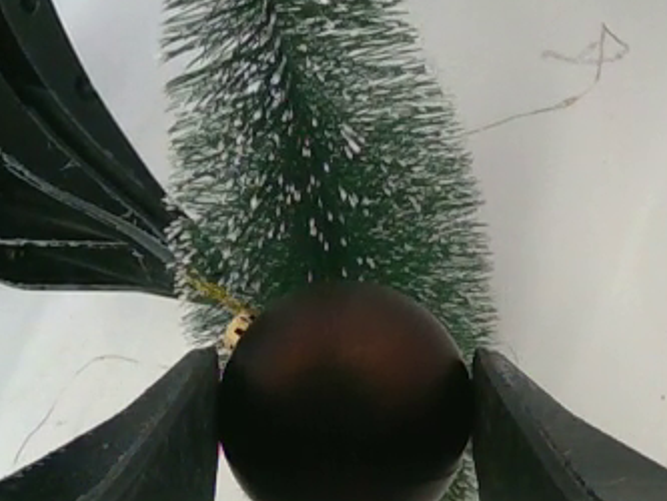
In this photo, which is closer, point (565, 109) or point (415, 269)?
point (415, 269)

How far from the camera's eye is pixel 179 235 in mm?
222

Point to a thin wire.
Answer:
[569, 65]

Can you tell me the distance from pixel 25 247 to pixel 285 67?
12.5cm

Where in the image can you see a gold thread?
(205,289)

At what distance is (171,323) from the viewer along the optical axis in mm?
564

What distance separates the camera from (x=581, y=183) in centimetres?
51.8

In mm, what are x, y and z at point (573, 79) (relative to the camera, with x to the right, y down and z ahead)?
(167, -120, 550)

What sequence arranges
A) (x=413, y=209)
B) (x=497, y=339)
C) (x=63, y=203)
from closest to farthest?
(x=413, y=209), (x=63, y=203), (x=497, y=339)

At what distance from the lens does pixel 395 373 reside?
132mm

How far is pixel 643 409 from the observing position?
0.451m

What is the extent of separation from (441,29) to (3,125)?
0.423 meters

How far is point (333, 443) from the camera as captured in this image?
0.129 m

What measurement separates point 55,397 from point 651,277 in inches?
16.36

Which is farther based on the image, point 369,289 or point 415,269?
point 415,269

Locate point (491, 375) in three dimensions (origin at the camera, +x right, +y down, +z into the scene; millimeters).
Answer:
(25, 20, 125)

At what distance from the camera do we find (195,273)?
22.5cm

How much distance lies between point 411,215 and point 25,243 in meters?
0.134

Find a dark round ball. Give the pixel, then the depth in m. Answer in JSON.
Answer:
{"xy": [345, 411], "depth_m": 0.129}

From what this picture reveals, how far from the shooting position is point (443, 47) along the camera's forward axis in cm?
59.3
